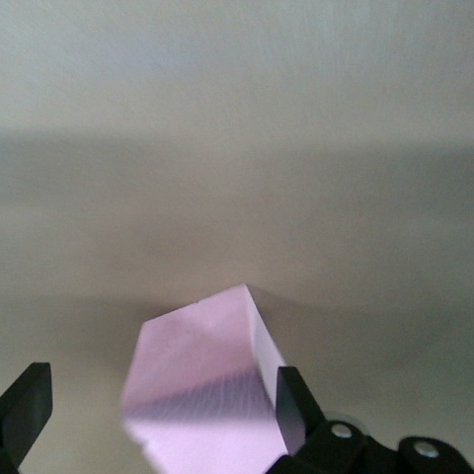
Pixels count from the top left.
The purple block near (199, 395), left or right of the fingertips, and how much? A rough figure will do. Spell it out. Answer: Right by fifteen millimetres
